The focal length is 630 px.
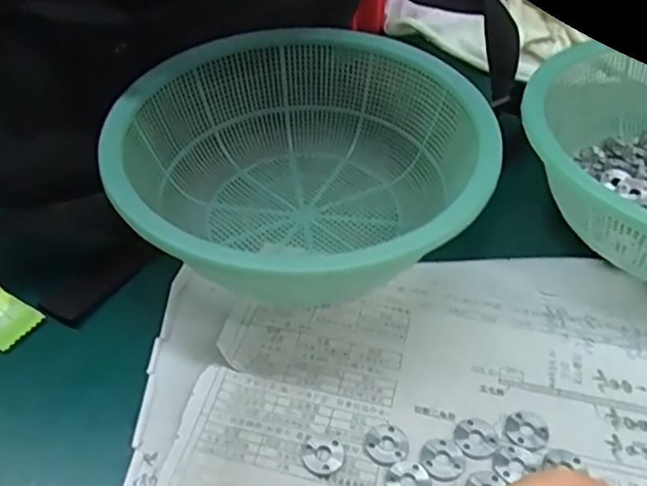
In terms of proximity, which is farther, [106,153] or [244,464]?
[106,153]

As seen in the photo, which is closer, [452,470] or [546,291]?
[452,470]

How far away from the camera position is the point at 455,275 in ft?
1.063

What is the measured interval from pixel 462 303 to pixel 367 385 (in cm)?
6.7

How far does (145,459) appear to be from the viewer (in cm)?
25.2

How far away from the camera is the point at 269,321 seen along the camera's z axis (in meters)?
0.302

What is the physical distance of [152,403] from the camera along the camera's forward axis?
0.876 ft

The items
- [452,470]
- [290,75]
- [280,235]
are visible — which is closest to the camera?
[452,470]

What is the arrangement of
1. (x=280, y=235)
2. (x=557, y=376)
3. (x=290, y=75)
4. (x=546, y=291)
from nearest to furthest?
(x=557, y=376) < (x=546, y=291) < (x=280, y=235) < (x=290, y=75)

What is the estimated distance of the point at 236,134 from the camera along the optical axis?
1.263 ft

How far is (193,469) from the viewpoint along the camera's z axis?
25.0 centimetres

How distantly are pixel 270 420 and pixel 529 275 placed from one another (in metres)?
0.149

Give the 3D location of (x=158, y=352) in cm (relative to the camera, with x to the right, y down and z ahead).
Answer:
(-7.3, 4.8, 28.2)

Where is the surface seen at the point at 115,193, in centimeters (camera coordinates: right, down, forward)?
(-8.7, -2.1, 26.7)

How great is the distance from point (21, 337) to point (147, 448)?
0.090m

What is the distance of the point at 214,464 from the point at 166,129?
0.184 metres

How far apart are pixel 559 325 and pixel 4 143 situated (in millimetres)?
286

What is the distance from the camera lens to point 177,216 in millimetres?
341

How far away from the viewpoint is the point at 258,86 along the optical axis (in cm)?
38.1

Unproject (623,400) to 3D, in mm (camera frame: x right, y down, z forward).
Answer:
(128, 67, 271)

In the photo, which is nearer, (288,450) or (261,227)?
(288,450)

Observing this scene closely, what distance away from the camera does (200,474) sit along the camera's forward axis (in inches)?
9.80
